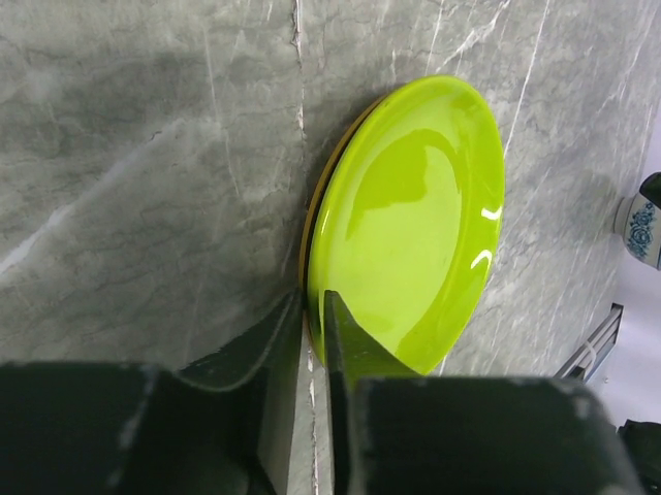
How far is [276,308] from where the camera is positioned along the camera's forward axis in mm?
120

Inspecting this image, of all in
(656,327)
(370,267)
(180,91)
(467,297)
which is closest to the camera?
(180,91)

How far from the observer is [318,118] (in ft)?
0.524

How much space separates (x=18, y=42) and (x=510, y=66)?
0.823 ft

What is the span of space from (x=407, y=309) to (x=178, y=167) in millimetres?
141

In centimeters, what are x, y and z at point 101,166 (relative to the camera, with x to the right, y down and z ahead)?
(-6.4, -2.4, 11.3)

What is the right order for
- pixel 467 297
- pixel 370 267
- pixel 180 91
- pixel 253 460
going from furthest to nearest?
pixel 467 297 > pixel 370 267 > pixel 180 91 > pixel 253 460

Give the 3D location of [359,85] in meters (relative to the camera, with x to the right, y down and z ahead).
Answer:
(0.013, -0.070, 0.170)

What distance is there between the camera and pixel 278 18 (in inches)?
5.44

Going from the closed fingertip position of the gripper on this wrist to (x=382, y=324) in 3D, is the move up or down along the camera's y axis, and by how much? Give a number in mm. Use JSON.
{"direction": "down", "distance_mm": 20}

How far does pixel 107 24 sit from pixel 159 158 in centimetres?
3.7

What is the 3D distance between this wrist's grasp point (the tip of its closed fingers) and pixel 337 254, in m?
0.031

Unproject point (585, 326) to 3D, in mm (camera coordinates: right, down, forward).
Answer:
(343, 102, 537)

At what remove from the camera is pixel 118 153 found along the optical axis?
115 millimetres

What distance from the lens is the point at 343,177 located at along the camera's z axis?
5.84 inches

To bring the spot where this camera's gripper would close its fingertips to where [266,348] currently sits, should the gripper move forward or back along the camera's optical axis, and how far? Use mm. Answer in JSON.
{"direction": "back", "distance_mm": 59}

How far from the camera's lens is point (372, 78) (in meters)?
0.174

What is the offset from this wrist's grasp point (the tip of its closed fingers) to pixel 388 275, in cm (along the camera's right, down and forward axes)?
(3.6, -0.5, 5.3)

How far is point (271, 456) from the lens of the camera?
0.084m

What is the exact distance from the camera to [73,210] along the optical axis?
4.37 inches

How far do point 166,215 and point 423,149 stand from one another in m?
0.123

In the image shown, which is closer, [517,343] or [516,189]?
[516,189]

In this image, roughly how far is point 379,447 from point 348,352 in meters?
0.056

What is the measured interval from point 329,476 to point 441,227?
151 mm

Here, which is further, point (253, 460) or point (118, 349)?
point (118, 349)

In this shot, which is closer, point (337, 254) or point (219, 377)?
point (219, 377)

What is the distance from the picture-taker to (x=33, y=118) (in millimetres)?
100
